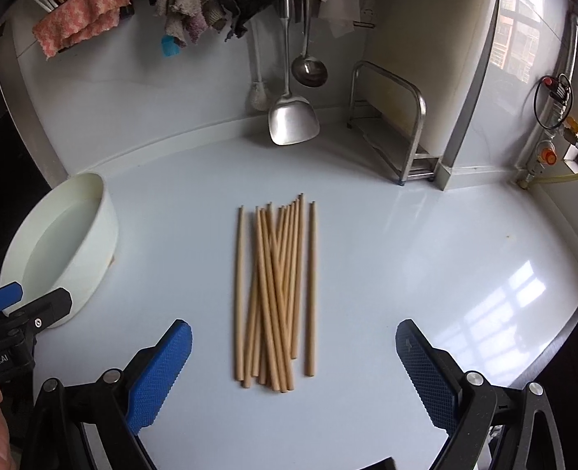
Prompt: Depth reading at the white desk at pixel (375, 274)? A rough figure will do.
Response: 11 inches.

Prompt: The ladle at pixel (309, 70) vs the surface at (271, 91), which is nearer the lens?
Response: The ladle at pixel (309, 70).

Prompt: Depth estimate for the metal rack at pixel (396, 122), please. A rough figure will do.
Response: 15 inches.

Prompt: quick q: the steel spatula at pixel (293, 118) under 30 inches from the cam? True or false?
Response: True.

